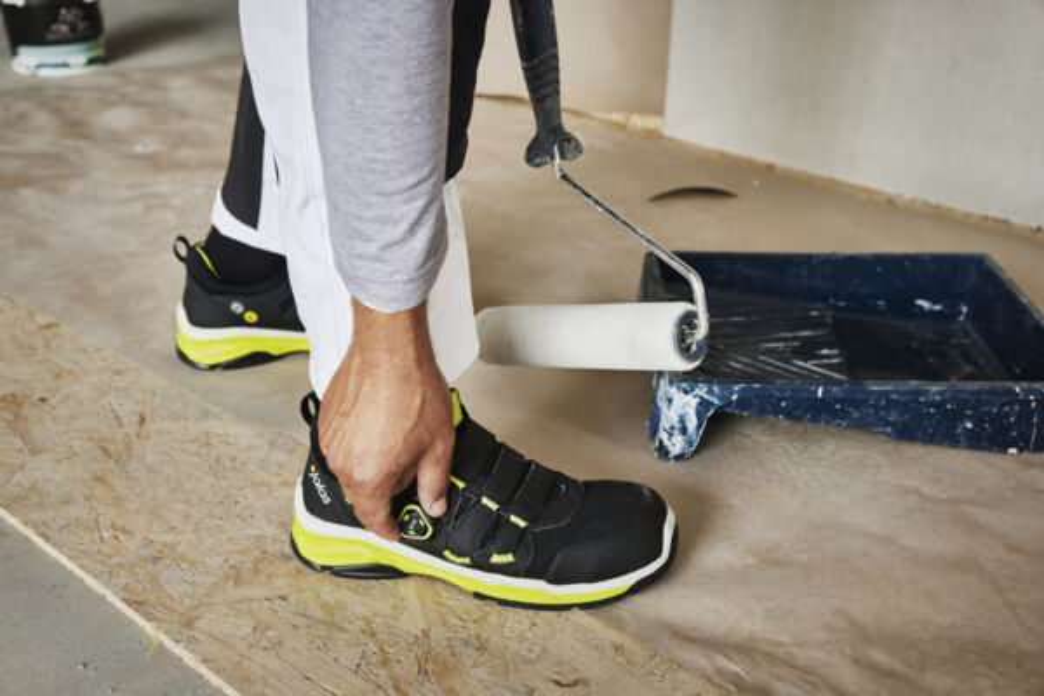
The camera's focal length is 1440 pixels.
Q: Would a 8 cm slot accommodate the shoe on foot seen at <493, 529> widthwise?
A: no
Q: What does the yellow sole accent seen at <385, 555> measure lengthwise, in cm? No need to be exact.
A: 26 cm
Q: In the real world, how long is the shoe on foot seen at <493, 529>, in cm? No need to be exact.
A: 29 cm
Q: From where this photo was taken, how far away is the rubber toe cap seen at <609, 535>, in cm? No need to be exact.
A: 111 cm
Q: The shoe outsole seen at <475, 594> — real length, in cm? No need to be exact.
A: 29 cm
